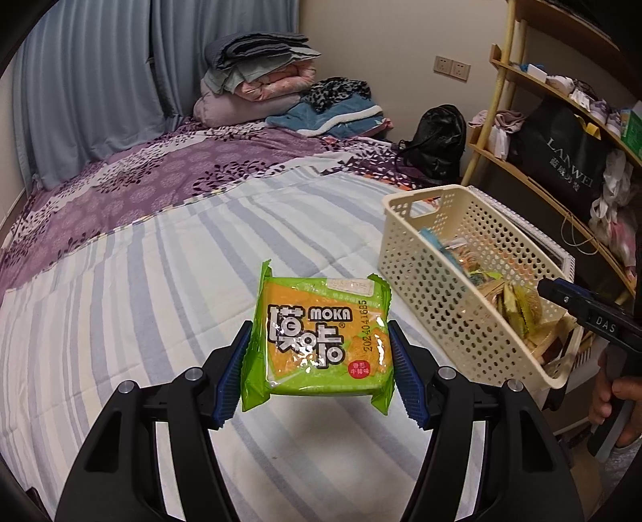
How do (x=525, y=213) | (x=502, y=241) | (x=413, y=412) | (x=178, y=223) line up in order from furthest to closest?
(x=525, y=213) > (x=178, y=223) > (x=502, y=241) > (x=413, y=412)

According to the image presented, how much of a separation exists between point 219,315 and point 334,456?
0.657 ft

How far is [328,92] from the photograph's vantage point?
1.020m

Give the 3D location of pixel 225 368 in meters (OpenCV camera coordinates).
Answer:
(-0.033, 0.037, 0.078)

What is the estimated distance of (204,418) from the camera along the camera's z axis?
58 millimetres

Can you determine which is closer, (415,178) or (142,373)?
(142,373)

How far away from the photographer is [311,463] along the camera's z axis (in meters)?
0.164

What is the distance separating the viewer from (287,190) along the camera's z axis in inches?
21.07

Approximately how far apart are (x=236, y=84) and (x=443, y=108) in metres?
0.938

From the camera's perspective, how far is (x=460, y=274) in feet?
0.651

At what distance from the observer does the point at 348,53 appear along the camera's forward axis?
3.366 ft

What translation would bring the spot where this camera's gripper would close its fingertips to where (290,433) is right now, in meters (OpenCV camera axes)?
(-0.025, 0.119, 0.053)

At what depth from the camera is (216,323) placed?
0.867 ft

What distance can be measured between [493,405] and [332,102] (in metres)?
1.299

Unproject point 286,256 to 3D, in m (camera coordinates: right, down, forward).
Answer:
(-0.046, -0.010, 0.349)

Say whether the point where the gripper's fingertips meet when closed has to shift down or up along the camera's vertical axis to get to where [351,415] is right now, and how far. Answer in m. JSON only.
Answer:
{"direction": "down", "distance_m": 0.108}

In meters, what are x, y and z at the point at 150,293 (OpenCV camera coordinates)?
(-0.235, 0.042, 0.287)

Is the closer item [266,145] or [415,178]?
[415,178]

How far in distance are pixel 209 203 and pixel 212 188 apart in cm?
10.0

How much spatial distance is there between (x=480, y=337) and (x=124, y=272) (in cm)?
49.6

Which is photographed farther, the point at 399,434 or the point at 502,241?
the point at 502,241

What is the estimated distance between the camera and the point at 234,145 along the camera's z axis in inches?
35.57

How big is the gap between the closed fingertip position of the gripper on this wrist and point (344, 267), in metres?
0.210

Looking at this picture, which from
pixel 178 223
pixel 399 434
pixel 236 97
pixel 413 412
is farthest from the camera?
pixel 236 97

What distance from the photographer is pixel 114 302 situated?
269 mm

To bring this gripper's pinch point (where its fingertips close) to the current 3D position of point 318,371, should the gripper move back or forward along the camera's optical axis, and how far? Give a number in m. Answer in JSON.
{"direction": "back", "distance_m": 0.037}

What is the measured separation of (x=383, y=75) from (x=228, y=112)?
822mm
